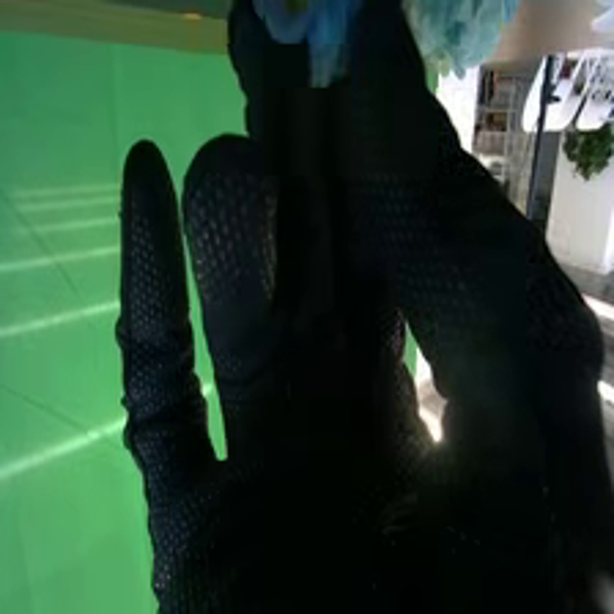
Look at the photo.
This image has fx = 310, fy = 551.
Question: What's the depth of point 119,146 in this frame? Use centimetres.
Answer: Estimated at 50.2 centimeters.

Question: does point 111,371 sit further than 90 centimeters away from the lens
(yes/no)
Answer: no

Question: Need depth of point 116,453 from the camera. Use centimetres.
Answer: Depth: 55.8 centimeters.

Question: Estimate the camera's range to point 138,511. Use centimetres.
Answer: It's about 59.2 centimeters away.

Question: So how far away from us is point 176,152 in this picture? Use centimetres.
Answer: Close to 55.5 centimeters.

